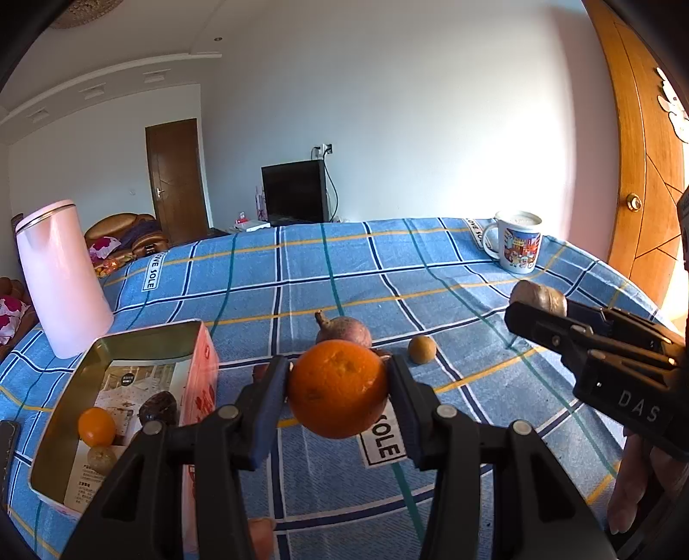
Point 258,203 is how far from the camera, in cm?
233.5 centimeters.
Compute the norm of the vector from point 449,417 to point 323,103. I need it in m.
1.934 meters.
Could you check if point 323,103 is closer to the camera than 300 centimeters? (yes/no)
Yes.
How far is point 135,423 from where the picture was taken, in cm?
16.0 centimeters.
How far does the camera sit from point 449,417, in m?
0.072 meters.
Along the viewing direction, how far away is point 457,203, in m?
1.141 meters.
